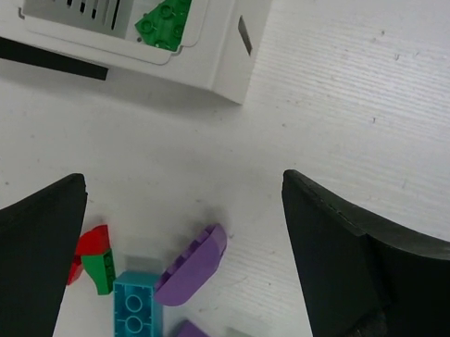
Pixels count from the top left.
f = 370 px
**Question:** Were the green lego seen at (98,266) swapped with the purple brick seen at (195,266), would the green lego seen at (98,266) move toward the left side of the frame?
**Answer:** No

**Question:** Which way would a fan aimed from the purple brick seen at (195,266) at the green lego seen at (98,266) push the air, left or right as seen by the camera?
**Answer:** Left

